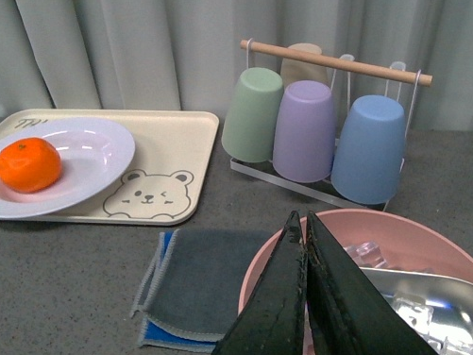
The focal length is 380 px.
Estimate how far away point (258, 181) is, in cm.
54.3
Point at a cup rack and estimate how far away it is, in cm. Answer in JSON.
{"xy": [321, 191], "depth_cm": 51.6}
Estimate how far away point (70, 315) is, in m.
0.369
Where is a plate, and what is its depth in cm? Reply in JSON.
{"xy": [96, 146], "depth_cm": 60.3}
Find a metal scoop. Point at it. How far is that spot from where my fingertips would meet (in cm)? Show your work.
Where the fingertips would meet: at (291, 221), depth ≈ 10.0 cm
Metal scoop: at (472, 315), depth ≈ 26.2 cm
Forward = object depth - fingertip depth = 26.2 - 10.0 = 16.2 cm
Right of the fingertips ≈ 14.1 cm
Down from the fingertips ≈ 10.4 cm
Distance = sqrt(forward^2 + right^2 + down^2) = sqrt(16.2^2 + 14.1^2 + 10.4^2) = 23.9 cm
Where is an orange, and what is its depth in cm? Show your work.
Location: (29, 164)
Edge pixels: (16, 141), (40, 189)
Span in pixels = sqrt((40 - 16)^2 + (189 - 141)^2) = 54 px
Actual span ≈ 7.3 cm
Distance = focal length * actual span / span in pixels = 380 * 7.3 / 54 = 51.4 cm
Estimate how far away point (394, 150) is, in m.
0.393
